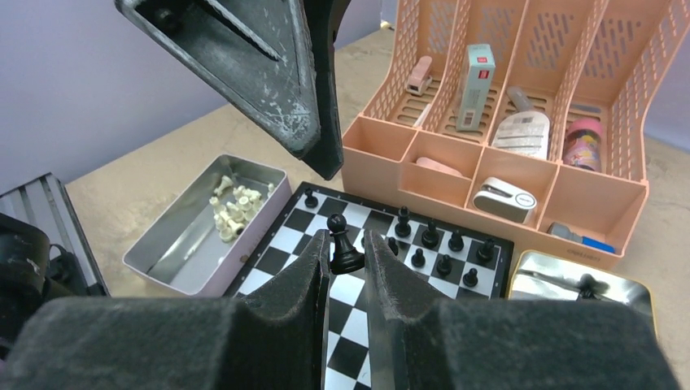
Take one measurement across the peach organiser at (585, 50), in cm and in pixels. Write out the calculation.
True span ≈ 33.0 cm
Edge pixels: (388, 73), (642, 136)
Span in pixels = √((642 - 388)² + (136 - 73)²) = 262 px
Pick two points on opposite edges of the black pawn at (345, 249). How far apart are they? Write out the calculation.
True span ≈ 2.3 cm
Edge pixels: (343, 217), (348, 272)
Span in pixels = √((348 - 343)² + (272 - 217)²) = 55 px
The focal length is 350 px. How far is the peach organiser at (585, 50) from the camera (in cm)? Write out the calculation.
Depth = focal length · true span / span in pixels = 350 · 33.0 / 262 = 44.1 cm
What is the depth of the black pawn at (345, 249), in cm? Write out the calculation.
Depth = focal length · true span / span in pixels = 350 · 2.3 / 55 = 14.6 cm
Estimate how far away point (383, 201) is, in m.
0.459
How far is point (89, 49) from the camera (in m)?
0.500
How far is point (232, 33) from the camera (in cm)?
13.0
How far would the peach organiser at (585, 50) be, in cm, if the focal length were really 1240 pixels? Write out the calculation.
Depth = focal length · true span / span in pixels = 1240 · 33.0 / 262 = 156.2 cm
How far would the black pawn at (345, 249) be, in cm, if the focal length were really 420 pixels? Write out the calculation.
Depth = focal length · true span / span in pixels = 420 · 2.3 / 55 = 17.6 cm
